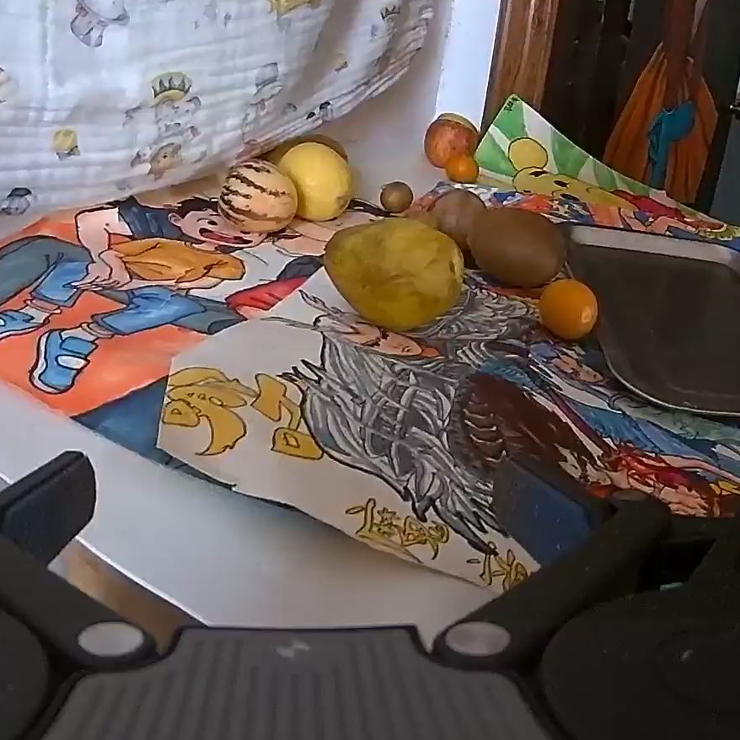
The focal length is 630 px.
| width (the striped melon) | 2.1 inches. |
